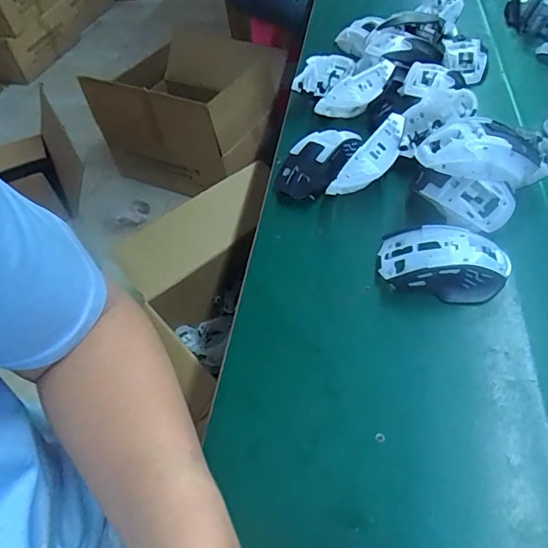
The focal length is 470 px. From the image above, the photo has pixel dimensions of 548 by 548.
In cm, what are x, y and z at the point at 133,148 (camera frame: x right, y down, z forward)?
(-45.5, -41.3, 156.7)

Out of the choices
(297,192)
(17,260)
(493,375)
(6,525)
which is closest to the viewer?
(17,260)

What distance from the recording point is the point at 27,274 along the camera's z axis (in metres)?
0.291

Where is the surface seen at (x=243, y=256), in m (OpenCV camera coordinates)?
(-0.075, -0.045, 1.199)

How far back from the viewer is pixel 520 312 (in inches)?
14.87

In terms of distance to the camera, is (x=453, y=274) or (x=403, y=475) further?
(x=453, y=274)

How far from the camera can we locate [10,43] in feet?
7.322

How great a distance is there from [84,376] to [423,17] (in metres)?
0.640

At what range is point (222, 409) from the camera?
37.7 cm

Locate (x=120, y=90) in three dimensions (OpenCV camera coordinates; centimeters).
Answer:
(-45.9, -55.4, 144.5)

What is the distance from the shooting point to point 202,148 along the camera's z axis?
1422 millimetres

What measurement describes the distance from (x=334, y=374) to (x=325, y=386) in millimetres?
12

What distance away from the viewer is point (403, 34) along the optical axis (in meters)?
0.614

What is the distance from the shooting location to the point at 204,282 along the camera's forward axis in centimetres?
121.3

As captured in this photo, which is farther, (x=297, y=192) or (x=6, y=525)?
(x=297, y=192)

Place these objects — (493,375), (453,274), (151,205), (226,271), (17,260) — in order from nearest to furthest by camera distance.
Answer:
(17,260) → (493,375) → (453,274) → (226,271) → (151,205)

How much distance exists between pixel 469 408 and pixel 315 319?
14.5cm

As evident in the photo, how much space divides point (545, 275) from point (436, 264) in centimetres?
10.8

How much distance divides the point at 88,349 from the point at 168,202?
1331 mm

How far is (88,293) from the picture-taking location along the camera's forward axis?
33.5 cm

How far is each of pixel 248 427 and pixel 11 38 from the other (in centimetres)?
252.3

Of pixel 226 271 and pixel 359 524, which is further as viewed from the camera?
pixel 226 271

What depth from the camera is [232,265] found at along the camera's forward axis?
47.42 inches
